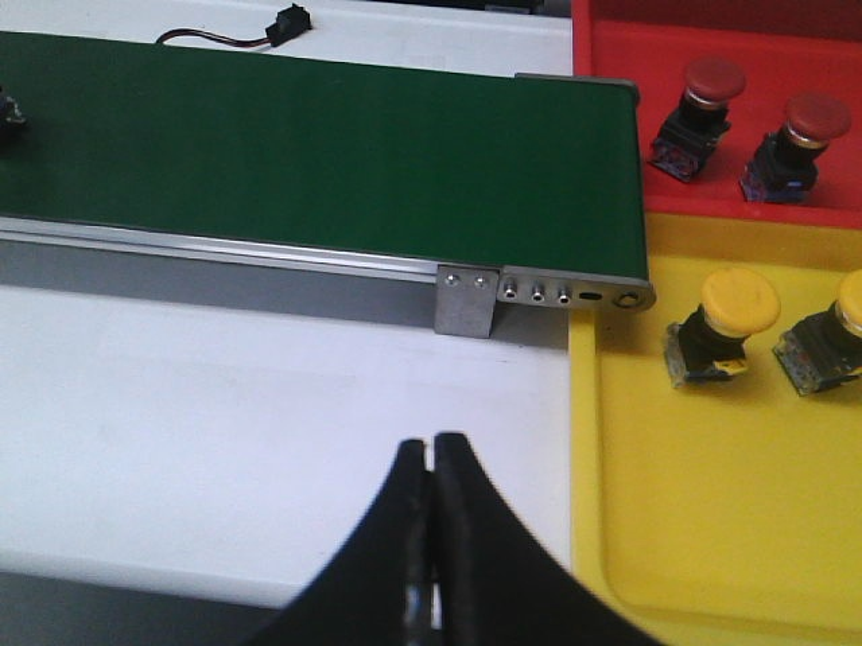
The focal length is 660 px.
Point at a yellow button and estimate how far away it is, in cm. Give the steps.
Pixel: (741, 302)
Opposite edges: (702, 302), (779, 302)
Size in pixels = 779 - 702 = 77 px
True size ~ 3.6 cm
Depth = focal length * true size / size in pixels = 660 * 3.6 / 77 = 30.9 cm
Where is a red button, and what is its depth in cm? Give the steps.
Pixel: (714, 80)
Opposite edges: (686, 79), (745, 79)
Size in pixels = 745 - 686 = 59 px
True size ~ 3.5 cm
Depth = focal length * true size / size in pixels = 660 * 3.5 / 59 = 39.2 cm
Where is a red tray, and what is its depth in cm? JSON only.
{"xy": [791, 46], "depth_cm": 55.1}
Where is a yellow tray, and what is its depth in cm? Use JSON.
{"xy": [717, 497], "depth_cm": 35.0}
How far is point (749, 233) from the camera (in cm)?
41.8
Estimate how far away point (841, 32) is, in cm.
54.8
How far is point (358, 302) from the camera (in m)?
0.416
